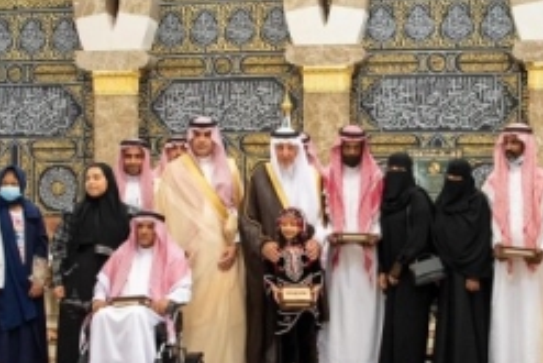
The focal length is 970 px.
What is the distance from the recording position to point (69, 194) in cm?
816

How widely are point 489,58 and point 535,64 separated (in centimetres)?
46

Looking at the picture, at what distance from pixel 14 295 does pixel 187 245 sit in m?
0.99

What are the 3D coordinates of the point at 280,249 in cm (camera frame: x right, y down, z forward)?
(5, 37, 531)

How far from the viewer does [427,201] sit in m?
5.48

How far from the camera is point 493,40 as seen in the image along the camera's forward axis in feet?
24.1

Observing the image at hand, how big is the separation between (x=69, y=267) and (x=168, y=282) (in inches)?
23.1

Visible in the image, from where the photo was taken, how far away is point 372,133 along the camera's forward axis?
7488mm

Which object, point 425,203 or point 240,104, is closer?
point 425,203

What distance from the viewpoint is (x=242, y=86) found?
7779 mm

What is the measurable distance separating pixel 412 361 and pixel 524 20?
2.90m

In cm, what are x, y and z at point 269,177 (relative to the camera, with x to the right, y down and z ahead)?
(-1, -2, 563)

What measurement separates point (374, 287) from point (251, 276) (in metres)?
0.72

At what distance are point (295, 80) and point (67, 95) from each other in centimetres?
195

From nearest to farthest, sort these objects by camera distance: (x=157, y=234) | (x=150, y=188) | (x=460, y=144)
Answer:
(x=157, y=234) → (x=150, y=188) → (x=460, y=144)

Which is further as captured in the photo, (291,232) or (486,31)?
(486,31)

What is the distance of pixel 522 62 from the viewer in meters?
7.17

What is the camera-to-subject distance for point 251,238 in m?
5.52

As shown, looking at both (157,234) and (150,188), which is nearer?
(157,234)

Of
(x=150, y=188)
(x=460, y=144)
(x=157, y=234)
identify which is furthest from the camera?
(x=460, y=144)

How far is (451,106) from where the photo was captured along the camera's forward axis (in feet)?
24.2

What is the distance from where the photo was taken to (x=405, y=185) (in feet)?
18.3

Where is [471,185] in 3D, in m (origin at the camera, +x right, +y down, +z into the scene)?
(1.13, 0.02, 5.43)
